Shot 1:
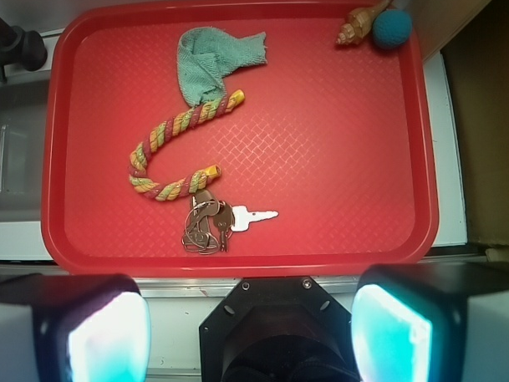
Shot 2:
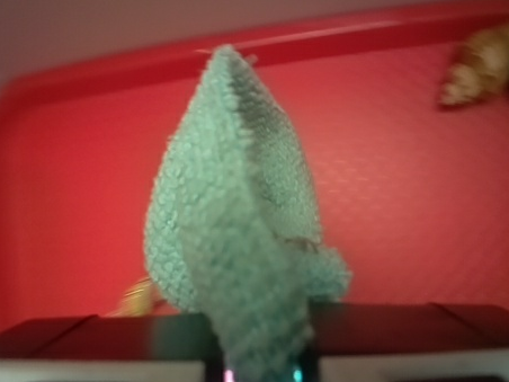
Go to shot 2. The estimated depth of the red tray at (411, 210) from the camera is 0.211 metres.
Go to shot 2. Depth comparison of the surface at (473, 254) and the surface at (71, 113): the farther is the surface at (71, 113).
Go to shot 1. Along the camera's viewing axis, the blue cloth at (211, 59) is 0.282 metres out.
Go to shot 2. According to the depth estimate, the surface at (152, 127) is 0.237 metres from the camera.
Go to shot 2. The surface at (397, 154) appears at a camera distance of 0.214 metres.
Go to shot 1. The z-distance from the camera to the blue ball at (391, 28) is 0.274 metres.
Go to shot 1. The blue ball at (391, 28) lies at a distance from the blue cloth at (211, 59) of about 0.188 metres.
